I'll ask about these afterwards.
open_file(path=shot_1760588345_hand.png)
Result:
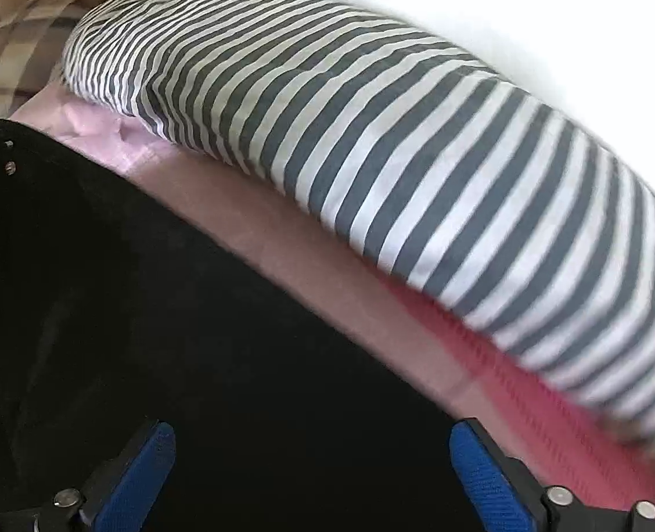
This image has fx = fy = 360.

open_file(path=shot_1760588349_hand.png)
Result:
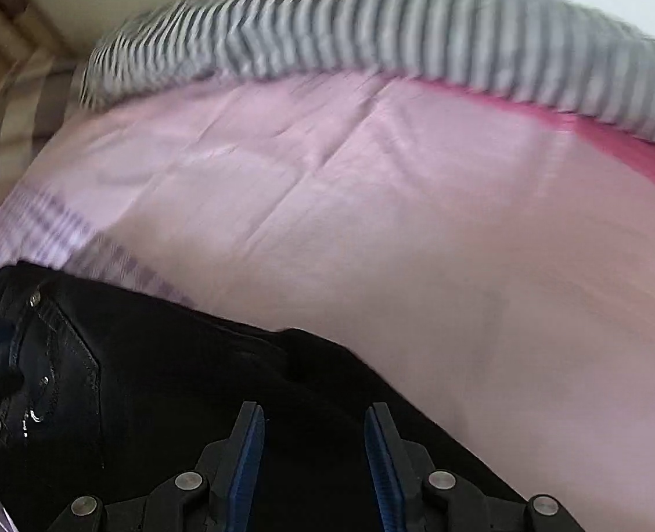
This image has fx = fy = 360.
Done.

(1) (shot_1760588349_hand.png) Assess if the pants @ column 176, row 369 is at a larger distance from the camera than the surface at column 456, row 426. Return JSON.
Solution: {"answer": true}
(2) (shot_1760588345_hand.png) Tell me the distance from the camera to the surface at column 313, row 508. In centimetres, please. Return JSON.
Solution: {"answer_cm": 14.7}
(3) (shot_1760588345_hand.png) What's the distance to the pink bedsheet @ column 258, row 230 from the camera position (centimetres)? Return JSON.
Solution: {"answer_cm": 23.0}
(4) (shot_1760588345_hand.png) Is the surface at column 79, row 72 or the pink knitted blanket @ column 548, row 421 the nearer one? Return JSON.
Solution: {"answer": "pink knitted blanket @ column 548, row 421"}
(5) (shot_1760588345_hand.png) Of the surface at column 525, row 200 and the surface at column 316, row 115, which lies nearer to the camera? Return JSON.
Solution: {"answer": "surface at column 525, row 200"}
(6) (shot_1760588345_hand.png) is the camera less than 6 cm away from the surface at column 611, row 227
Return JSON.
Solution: {"answer": false}
